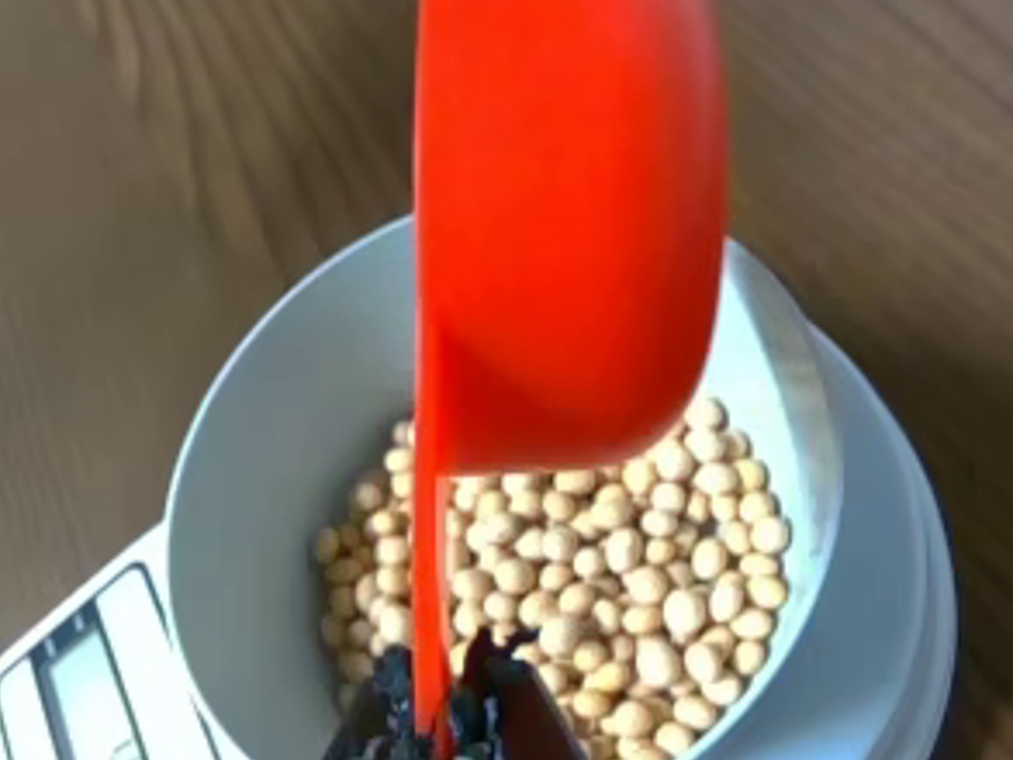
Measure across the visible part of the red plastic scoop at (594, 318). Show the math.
Real span ≈ 2.5 cm
Edges: (418, 317), (708, 319)
Span in pixels = √((708 − 418)² + (319 − 317)²) = 290 px
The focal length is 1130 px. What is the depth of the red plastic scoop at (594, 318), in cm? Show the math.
Depth = focal length × real span / span in pixels = 1130 × 2.5 / 290 = 9.7 cm
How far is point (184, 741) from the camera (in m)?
0.260
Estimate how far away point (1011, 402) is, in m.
0.248
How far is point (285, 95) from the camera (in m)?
0.405
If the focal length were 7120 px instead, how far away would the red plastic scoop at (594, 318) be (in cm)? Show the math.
Depth = focal length × real span / span in pixels = 7120 × 2.5 / 290 = 61.4 cm
